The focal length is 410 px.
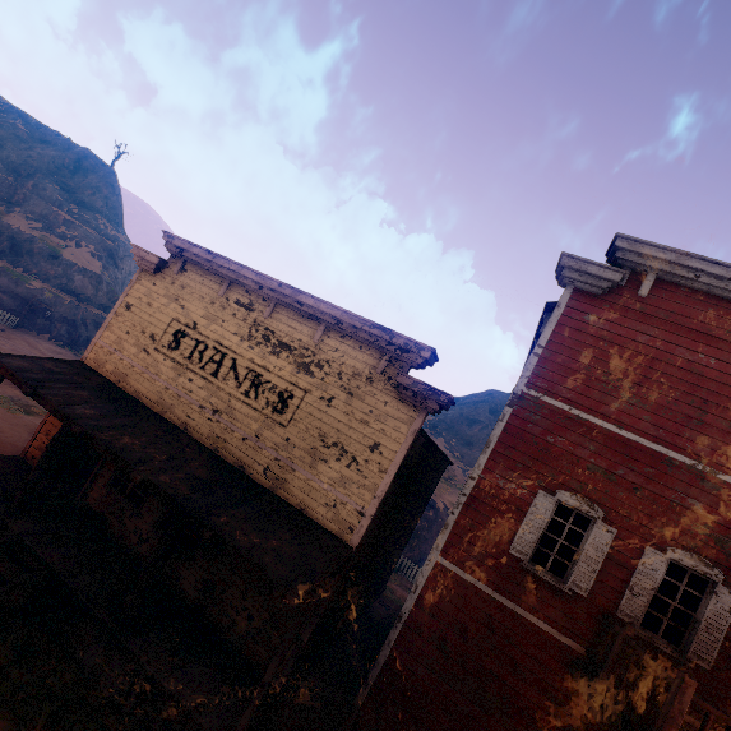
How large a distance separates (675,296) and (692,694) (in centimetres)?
717

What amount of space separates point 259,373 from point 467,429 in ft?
149

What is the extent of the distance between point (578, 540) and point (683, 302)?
665cm

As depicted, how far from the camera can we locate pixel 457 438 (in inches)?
1977

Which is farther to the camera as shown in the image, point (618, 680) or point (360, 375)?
point (360, 375)

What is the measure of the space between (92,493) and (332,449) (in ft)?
22.7

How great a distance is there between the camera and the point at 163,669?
7228 millimetres

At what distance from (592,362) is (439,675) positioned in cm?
697

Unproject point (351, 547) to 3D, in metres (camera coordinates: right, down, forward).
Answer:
(-0.32, 3.94, 8.62)

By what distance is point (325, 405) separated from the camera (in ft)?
32.3

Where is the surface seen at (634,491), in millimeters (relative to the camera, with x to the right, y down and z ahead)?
(5133, 2435, 7788)

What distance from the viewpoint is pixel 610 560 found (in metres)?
7.56

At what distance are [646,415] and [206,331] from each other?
10.7 m

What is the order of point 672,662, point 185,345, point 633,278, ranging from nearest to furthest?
point 672,662 < point 633,278 < point 185,345

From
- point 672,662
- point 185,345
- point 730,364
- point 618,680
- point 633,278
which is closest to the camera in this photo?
point 618,680

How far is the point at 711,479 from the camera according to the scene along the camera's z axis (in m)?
7.53

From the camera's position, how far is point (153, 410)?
36.4ft

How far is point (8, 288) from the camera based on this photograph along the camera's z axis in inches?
1281

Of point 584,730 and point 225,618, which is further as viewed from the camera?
point 225,618

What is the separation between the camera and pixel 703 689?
22.0ft

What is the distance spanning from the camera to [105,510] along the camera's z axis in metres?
10.6

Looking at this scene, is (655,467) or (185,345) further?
(185,345)

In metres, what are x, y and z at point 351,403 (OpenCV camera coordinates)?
(-0.35, 0.93, 9.67)
